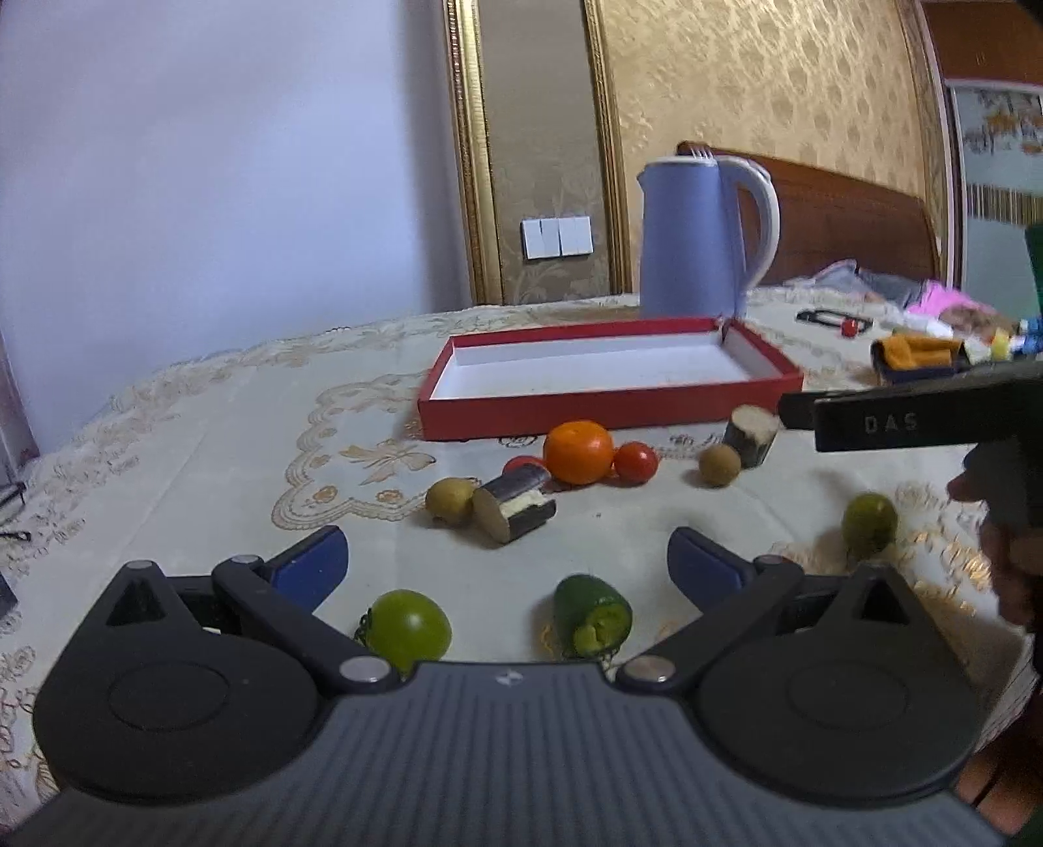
[request] Suppose a laser rangefinder on the camera measures both. Which reflection returns later, the green tomato seen at (x=403, y=627) or the yellow-green fruit seen at (x=447, y=501)?
[reply] the yellow-green fruit
[request] When rendering a z-buffer whose values increase with distance from the camera, which has the smaller value, the green tomato seen at (x=403, y=627) or the yellow-green fruit seen at (x=447, y=501)?
[reply] the green tomato
